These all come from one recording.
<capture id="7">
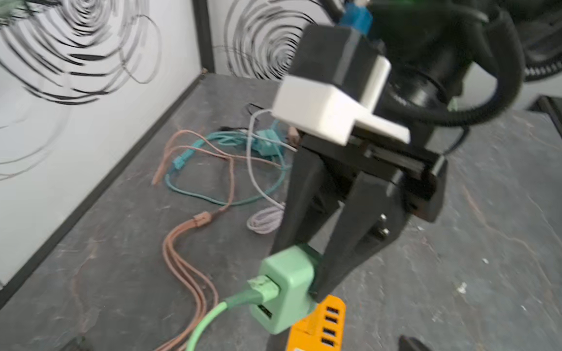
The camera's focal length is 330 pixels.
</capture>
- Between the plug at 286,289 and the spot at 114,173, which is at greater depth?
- the spot at 114,173
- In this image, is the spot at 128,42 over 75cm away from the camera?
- nope
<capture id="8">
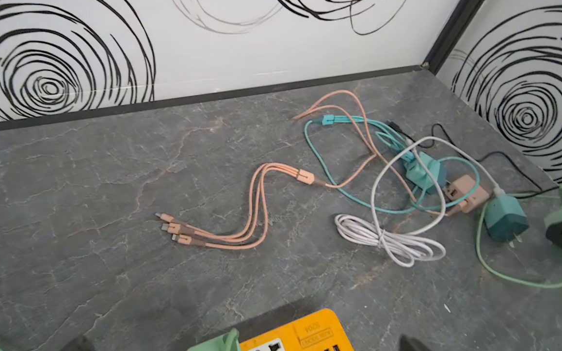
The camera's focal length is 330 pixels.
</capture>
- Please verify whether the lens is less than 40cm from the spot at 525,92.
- nope
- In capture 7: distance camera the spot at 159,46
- approximately 64.9cm
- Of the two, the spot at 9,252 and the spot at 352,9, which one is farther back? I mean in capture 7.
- the spot at 9,252
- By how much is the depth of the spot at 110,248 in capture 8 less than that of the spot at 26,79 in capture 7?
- 5.9cm
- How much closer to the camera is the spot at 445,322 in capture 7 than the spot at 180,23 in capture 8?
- 8.2cm
